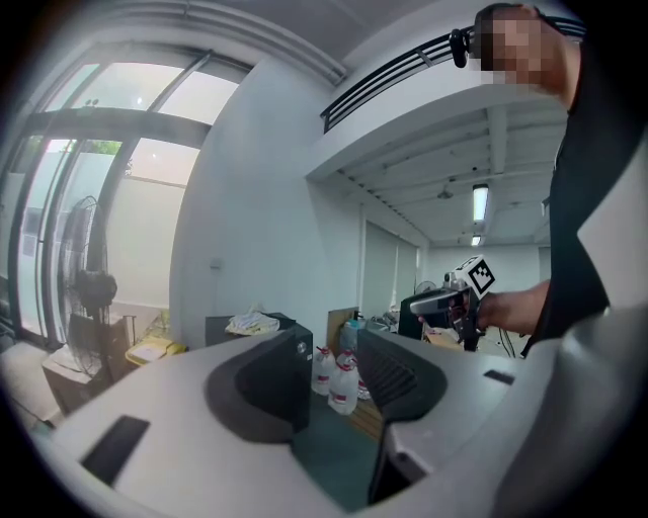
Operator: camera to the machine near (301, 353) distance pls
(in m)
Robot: Approx. 0.80 meters.
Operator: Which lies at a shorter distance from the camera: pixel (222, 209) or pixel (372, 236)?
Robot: Pixel (222, 209).
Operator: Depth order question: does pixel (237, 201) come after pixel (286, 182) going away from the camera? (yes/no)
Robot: No.
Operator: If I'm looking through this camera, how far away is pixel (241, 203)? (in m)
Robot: Approx. 1.27 meters.
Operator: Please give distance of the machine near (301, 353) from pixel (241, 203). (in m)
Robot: Approx. 1.33 meters.
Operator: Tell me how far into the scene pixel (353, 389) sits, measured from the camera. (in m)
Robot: Approx. 1.08 meters.
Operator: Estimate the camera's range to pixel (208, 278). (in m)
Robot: Approx. 1.09 meters.
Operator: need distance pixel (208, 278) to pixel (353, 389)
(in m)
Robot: Approx. 1.57 meters.
